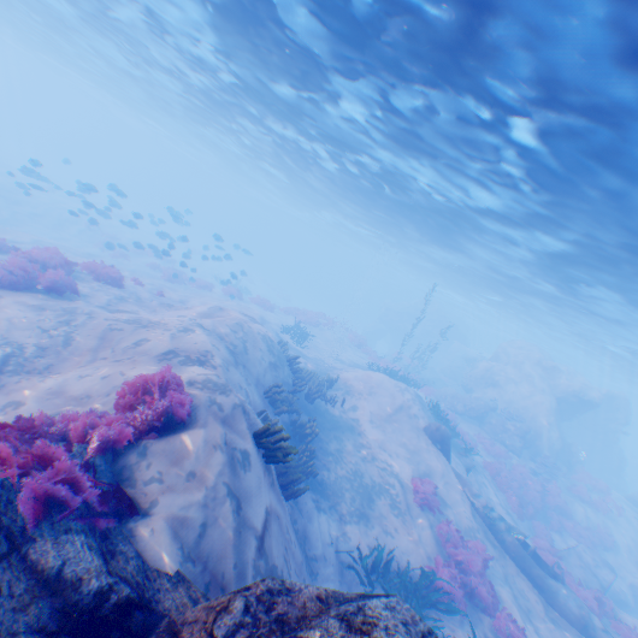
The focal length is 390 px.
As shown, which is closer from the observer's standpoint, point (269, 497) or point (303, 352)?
point (269, 497)

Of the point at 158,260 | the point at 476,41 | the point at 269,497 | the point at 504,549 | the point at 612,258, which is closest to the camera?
the point at 269,497

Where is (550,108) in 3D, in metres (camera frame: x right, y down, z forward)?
(5.90, -5.30, 9.96)

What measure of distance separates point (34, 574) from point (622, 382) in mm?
63976

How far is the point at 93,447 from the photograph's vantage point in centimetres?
518

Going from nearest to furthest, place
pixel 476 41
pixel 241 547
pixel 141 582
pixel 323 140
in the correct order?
1. pixel 141 582
2. pixel 241 547
3. pixel 476 41
4. pixel 323 140

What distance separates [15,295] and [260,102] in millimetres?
16170

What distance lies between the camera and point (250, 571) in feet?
18.3

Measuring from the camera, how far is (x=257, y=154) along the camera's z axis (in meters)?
36.4

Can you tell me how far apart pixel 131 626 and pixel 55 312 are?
999 centimetres

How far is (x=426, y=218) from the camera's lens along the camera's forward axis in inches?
1020

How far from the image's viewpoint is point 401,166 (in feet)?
63.8

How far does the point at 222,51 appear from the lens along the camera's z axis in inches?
710

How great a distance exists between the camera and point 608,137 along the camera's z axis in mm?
9770

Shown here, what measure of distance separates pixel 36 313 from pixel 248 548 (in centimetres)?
932

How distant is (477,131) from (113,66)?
110ft

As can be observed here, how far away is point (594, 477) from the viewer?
28232 mm

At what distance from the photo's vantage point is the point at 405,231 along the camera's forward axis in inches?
1322

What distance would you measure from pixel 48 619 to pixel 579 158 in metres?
14.5

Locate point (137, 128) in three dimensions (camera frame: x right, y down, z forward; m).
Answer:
(-32.60, -34.25, 72.84)

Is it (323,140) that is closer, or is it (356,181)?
(323,140)

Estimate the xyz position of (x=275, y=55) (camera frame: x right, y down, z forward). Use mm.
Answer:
(-1665, -10130, 15628)

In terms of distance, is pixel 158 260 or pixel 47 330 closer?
pixel 47 330
